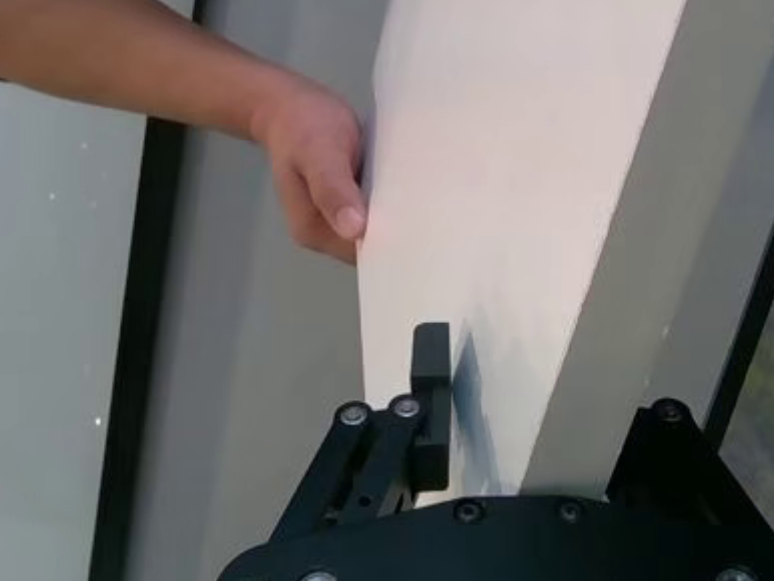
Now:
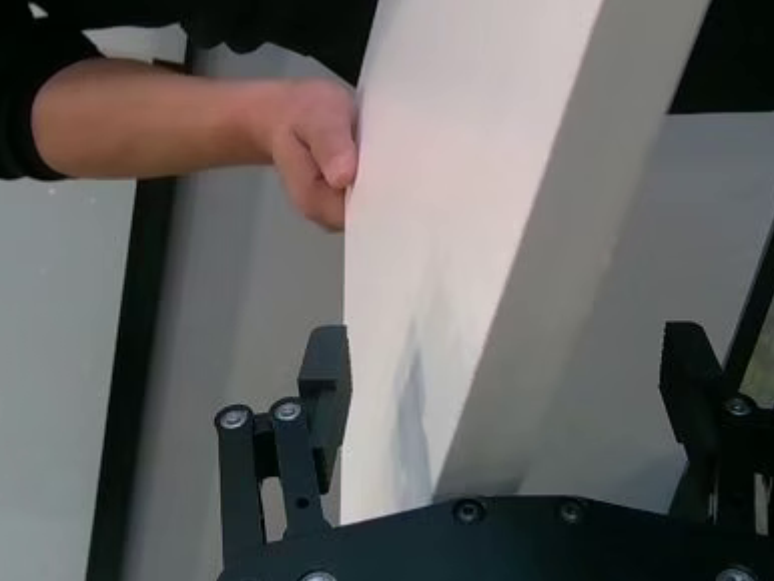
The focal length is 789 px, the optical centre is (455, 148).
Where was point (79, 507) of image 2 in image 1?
[81, 513]
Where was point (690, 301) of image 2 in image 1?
[690, 305]
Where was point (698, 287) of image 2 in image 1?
[698, 291]
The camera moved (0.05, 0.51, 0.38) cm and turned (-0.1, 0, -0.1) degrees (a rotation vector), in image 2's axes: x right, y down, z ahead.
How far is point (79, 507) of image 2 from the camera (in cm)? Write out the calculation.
Match in image 1: (81, 513)
Lens distortion: small
Corrected for the turn = (81, 513) rotated by (0.1, 0, 0.1) degrees = (81, 511)
Shift in y = 511 - 507 = 4 px, too small to triangulate
Depth ≈ 126.9 cm
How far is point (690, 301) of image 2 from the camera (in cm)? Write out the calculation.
Match in image 1: (690, 305)
Lens distortion: small
Corrected for the turn = (690, 305) rotated by (0.1, 0, 0.1) degrees = (690, 304)
Shift in y = 304 - 301 = 3 px, too small to triangulate
Depth ≈ 135.7 cm
